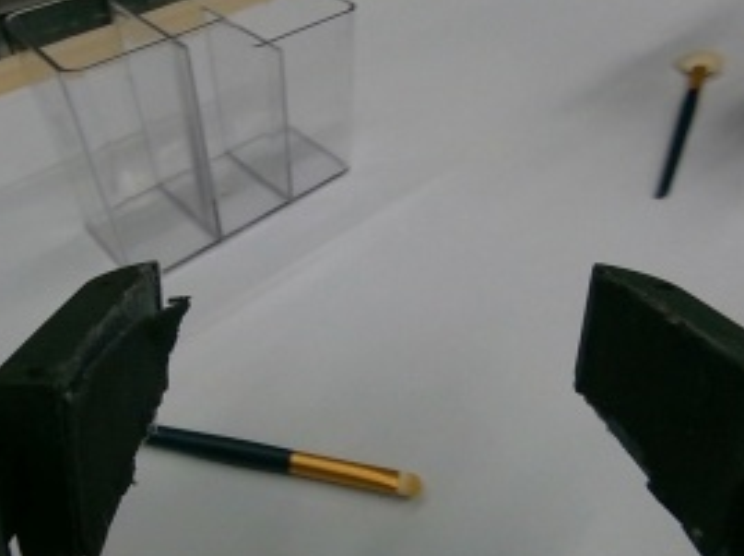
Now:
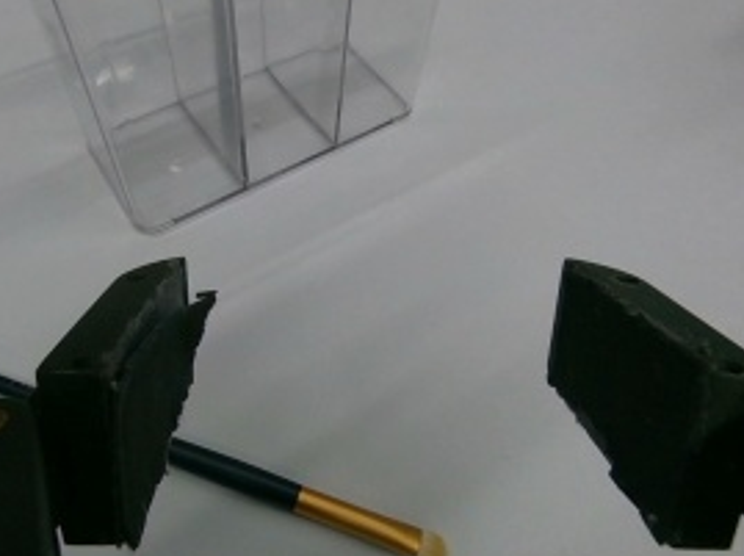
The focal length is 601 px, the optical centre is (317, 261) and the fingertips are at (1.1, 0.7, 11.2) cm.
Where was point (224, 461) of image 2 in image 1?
[220, 440]
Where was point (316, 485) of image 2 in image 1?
[305, 448]
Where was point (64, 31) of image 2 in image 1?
[72, 115]
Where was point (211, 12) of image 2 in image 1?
[179, 94]
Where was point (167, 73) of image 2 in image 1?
[148, 158]
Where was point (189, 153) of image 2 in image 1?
[171, 220]
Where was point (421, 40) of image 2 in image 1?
[347, 114]
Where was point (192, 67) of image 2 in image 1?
[168, 150]
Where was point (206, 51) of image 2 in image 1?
[179, 131]
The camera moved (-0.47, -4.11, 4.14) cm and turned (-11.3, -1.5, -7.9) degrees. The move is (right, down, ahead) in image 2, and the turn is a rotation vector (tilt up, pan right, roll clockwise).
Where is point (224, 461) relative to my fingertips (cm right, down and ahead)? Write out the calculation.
Match in image 1: (220, 440)
Lens distortion: small
With the camera's turn undone = (220, 440) rotated by (11.3, 1.5, 7.9) degrees = (224, 303)
Shift in y = 303 − 461 = -158 px
Pixels from centre = 303 − 261 = 42 px
Depth = (focal length × move down − pixels from centre × move ahead) / shift = (601 × (-4.11) − 42 × 4.14) / (-158) = (-2470.11 − 173.88) / (-158) = -2643.99 / (-158) = 16.7 cm
Right of the camera = (x − centre x) × depth / focal length = (224 − 317) × 16.7 / 601 = -2.6 cm
Down from the camera = (y − centre y) × depth / focal length = (461 − 261) × 16.7 / 601 = 5.6 cm
Offset = (right, down, depth) − fingertips = (-2.6, 5.6, 16.7) − (1.1, 0.7, 11.2) = (-3.7, 4.9, 5.5) cm
Between the fingers? no
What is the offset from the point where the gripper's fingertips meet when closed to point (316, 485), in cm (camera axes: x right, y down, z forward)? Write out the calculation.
Match in image 1: (305, 448)
Lens distortion: small
With the camera's turn undone = (305, 448) rotated by (11.3, 1.5, 7.9) degrees = (304, 322)
Shift in y = 322 − 485 = -163 px
Pixels from centre = 322 − 261 = 61 px
Depth = (focal length × move down − pixels from centre × move ahead) / shift = (601 × (-4.11) − 61 × 4.14) / (-163) = (-2470.11 − 252.54) / (-163) = -2722.65 / (-163) = 16.7 cm
Right of the camera = (x − centre x) × depth / focal length = (316 − 317) × 16.7 / 601 = 0.0 cm
Down from the camera = (y − centre y) × depth / focal length = (485 − 261) × 16.7 / 601 = 6.2 cm
Offset = (right, down, depth) − fingertips = (0.0, 6.2, 16.7) − (1.1, 0.7, 11.2) = (-1.1, 5.5, 5.5) cm
Between the fingers? no
